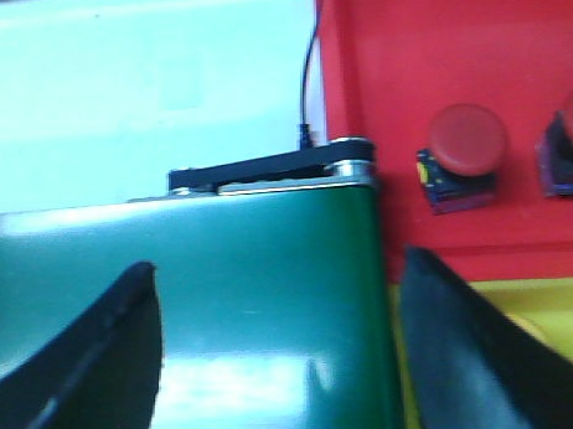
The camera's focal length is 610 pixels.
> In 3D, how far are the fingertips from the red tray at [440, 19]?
33.7 centimetres
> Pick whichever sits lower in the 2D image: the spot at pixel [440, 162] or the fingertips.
The fingertips
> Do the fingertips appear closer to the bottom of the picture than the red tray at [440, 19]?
Yes
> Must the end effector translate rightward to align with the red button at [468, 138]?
Yes
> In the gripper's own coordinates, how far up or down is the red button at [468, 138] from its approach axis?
3.5 centimetres down
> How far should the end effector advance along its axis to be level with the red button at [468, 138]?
18.2 centimetres
